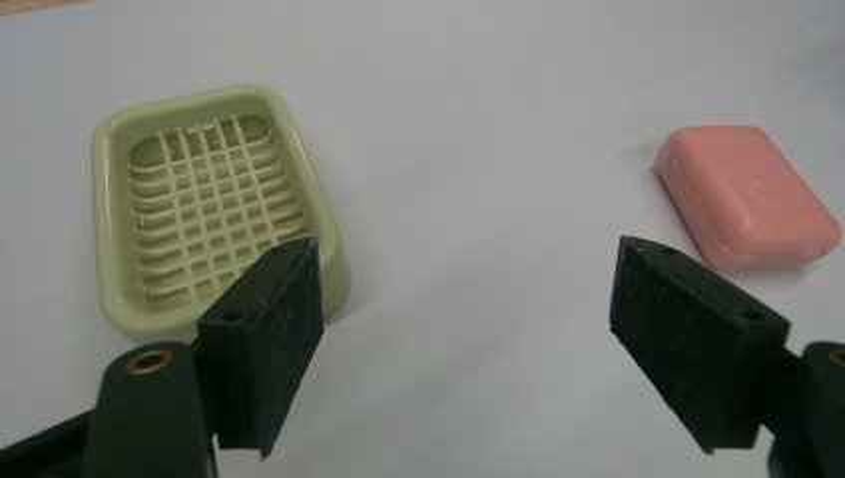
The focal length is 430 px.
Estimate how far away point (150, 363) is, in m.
0.066
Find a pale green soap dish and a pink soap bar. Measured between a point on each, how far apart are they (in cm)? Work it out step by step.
Pale green soap dish: at (210, 194), depth ~ 19.9 cm
Pink soap bar: at (758, 220), depth ~ 19.2 cm
Gap in the image plane ~ 24.8 cm
Depth gap = 19.9 - 19.2 = 0.7 cm
Straight-line distance = sqrt(gap in the image plane**2 + depth gap**2) = sqrt(24.8**2 + 0.7**2) = 24.8 cm
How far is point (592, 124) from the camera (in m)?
0.260
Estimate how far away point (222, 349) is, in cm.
6.6
